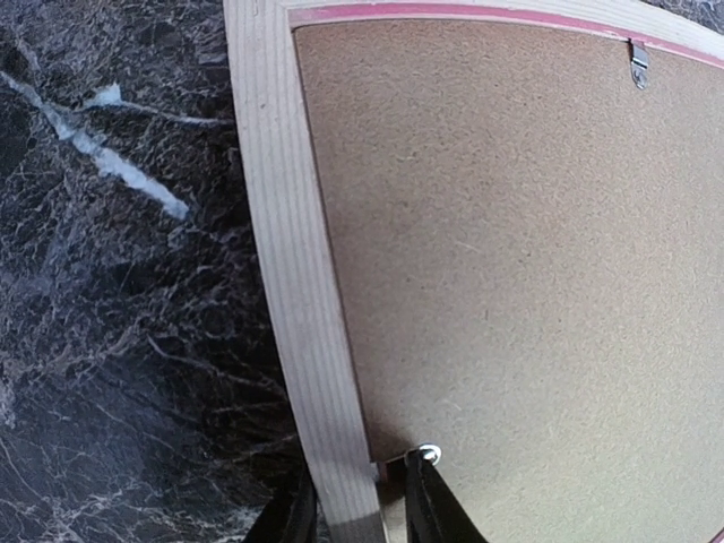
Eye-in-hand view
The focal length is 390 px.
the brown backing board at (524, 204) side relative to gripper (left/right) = Right.
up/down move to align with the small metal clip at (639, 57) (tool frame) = Up: 12 centimetres.
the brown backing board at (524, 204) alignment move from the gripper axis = Right: 5 centimetres and up: 6 centimetres.
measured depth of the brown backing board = 10 centimetres.
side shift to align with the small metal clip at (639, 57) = Right: 11 centimetres.
